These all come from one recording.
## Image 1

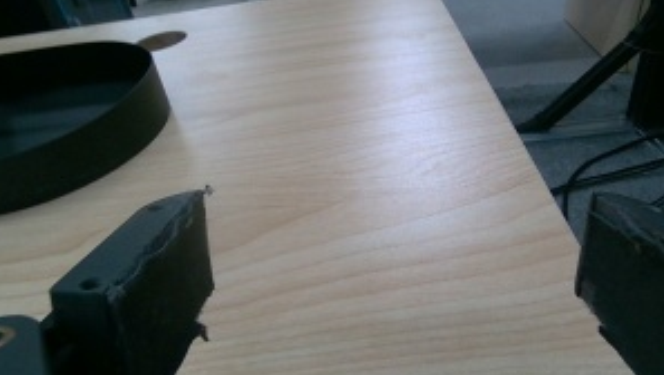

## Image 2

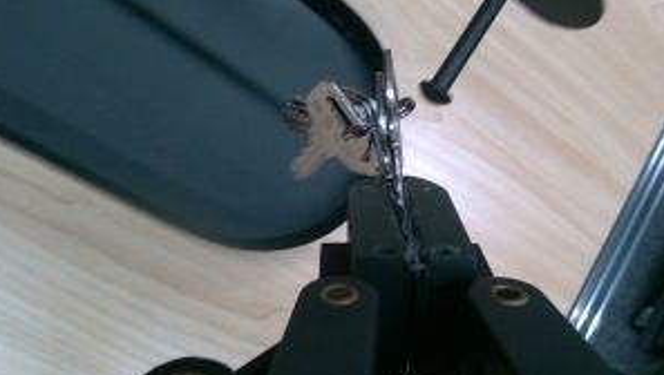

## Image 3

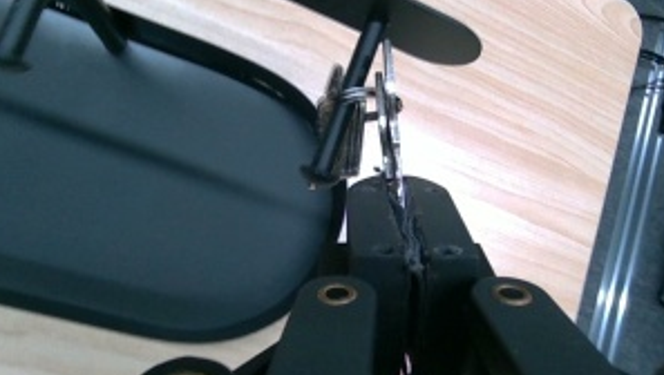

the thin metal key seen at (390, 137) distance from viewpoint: 10.6 centimeters
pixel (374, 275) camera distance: 8.0 centimeters
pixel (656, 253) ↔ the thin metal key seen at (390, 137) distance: 130.7 centimeters
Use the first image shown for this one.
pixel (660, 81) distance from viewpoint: 117.6 centimeters
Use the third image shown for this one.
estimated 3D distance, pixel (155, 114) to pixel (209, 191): 5.1 centimeters
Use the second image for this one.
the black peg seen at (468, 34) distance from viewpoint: 12.3 centimeters
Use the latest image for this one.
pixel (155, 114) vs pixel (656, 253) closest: pixel (155, 114)
